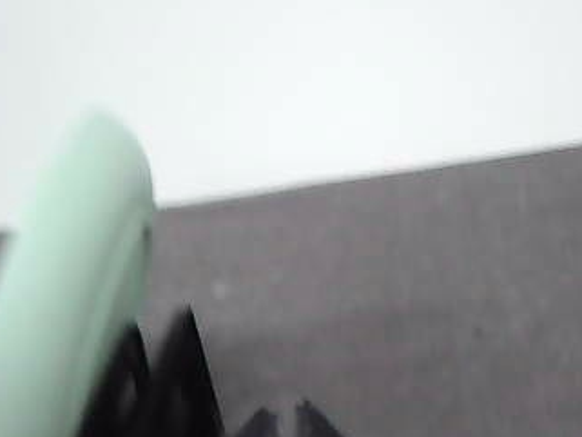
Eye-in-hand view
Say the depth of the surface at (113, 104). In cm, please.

74.2

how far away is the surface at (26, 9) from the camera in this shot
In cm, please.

71.3

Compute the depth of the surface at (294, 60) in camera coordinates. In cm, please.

72.0

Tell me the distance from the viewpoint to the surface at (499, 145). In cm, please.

74.2

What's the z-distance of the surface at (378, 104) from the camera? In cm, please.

73.2

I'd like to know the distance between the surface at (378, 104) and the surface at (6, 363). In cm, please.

52.0

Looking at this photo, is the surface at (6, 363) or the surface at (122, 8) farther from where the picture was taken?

surface at (122, 8)

